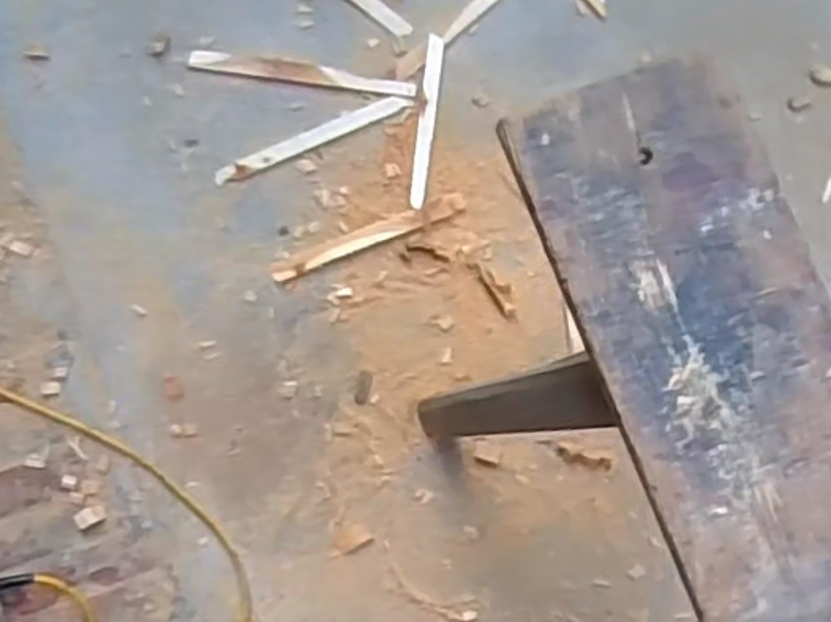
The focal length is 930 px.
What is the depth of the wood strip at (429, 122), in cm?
111.1
